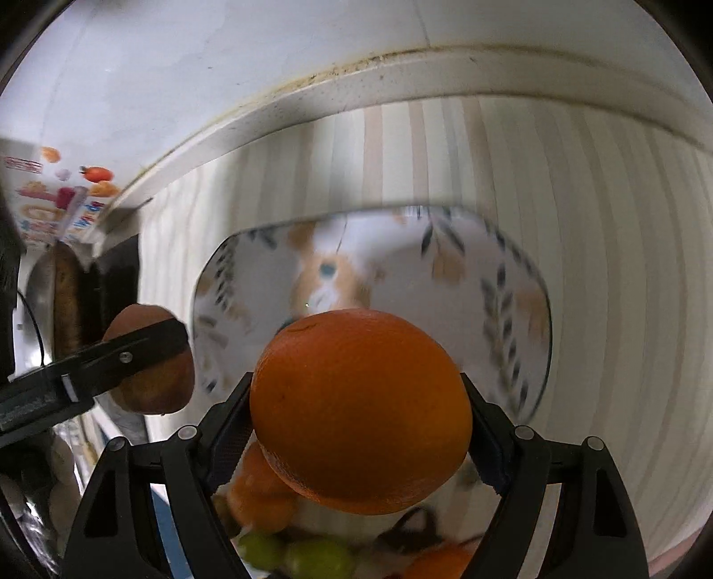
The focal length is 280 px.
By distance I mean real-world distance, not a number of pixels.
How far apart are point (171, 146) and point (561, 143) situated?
391mm

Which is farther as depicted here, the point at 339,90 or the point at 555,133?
the point at 339,90

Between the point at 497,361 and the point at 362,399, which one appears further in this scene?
the point at 497,361

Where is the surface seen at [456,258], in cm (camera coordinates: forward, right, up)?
(15.4, 6.1, 2.6)

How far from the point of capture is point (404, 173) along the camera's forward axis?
0.180 meters

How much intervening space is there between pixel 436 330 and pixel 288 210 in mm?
151

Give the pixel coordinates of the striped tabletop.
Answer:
(624, 267)

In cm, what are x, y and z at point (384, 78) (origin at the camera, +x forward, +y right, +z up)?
(15.6, 2.3, 16.9)

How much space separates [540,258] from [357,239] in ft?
0.395

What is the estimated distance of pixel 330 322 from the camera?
0.088 m

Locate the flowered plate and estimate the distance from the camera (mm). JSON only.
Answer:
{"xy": [490, 285], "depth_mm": 144}

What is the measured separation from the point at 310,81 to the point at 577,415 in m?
0.315

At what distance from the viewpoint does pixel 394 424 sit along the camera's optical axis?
69 mm

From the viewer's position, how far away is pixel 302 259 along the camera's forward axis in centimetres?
19.7

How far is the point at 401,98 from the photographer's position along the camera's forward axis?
0.178 m

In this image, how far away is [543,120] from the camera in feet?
0.446

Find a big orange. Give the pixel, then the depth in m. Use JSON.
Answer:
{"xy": [361, 412], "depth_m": 0.070}

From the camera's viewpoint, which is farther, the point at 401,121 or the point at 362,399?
the point at 401,121

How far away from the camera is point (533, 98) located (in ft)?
0.449

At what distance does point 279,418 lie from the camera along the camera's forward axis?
0.249 feet
